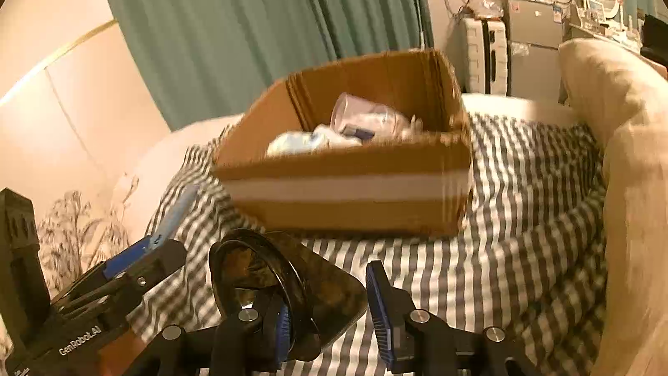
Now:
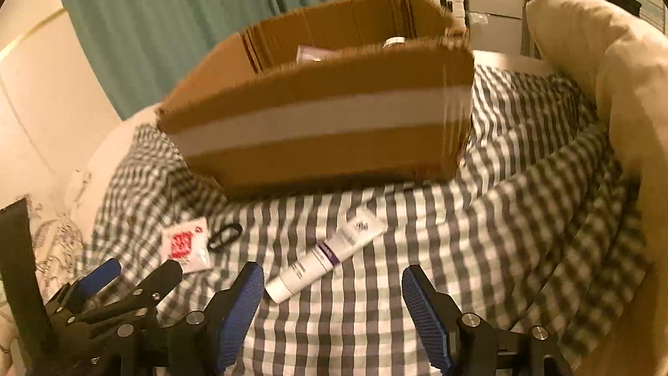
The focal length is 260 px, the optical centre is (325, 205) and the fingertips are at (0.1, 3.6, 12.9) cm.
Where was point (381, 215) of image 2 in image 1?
[387, 264]
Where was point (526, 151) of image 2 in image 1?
[530, 214]
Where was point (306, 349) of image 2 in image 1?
[312, 360]
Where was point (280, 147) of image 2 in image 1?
[310, 204]
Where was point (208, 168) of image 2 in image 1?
[251, 209]
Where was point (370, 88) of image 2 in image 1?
[381, 170]
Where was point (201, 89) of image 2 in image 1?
[247, 138]
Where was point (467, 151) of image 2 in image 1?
[474, 212]
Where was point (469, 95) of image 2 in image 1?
[468, 173]
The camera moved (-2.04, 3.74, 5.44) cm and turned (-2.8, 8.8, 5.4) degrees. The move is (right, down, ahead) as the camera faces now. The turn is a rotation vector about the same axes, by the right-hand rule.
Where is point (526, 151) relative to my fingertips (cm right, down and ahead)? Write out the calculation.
In image 1: (530, 214)
Lens distortion: too large to triangulate
Depth by eye ≈ 22.0 cm
Right of the camera ≈ 22.4 cm
Down from the camera ≈ -6.0 cm
From the fingertips = (right, down, depth) - fingertips = (22.4, -6.0, 22.0) - (0.1, 3.6, 12.9) = (22.3, -9.6, 9.1) cm
Between the fingers? no
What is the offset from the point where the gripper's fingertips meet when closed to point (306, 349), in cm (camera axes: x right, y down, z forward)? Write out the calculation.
In image 1: (312, 360)
Lens distortion: too large to triangulate
Depth by eye ≈ 18.0 cm
Right of the camera ≈ -1.5 cm
Down from the camera ≈ 11.2 cm
From the fingertips = (right, down, depth) - fingertips = (-1.5, 11.2, 18.0) - (0.1, 3.6, 12.9) = (-1.6, 7.6, 5.1) cm
Between the fingers? no
